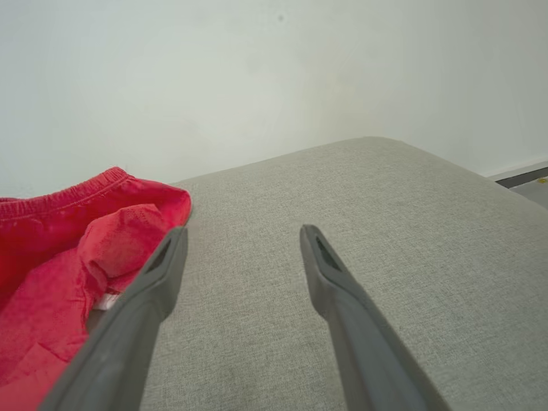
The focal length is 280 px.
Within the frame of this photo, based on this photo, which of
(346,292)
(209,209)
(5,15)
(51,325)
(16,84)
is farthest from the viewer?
(16,84)

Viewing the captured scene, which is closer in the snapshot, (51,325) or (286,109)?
(51,325)

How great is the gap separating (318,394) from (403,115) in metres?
0.657

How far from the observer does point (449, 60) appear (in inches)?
24.78

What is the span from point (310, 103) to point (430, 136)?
1.056 ft

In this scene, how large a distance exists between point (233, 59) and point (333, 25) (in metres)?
0.203

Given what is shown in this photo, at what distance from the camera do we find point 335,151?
450 millimetres

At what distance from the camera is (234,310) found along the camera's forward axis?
0.684ft

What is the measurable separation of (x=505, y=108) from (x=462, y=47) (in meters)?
0.218

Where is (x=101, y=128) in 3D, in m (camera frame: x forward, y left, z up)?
(0.537, 0.346, 0.154)

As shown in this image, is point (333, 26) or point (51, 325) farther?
point (333, 26)

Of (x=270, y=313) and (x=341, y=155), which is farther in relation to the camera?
(x=341, y=155)

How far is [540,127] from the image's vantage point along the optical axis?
775 mm

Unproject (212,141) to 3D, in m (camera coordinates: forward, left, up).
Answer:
(0.601, 0.133, 0.139)

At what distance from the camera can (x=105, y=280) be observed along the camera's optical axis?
20.9cm

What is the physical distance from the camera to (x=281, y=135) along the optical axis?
62.9 cm

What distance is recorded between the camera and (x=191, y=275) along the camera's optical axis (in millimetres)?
240

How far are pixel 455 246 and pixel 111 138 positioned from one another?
597 millimetres

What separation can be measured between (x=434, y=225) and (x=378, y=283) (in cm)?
9.0

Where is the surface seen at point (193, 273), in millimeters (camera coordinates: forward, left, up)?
(243, 71, -60)

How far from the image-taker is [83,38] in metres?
0.461

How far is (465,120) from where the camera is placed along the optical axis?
710mm

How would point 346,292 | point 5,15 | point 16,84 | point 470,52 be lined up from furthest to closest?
1. point 470,52
2. point 16,84
3. point 5,15
4. point 346,292
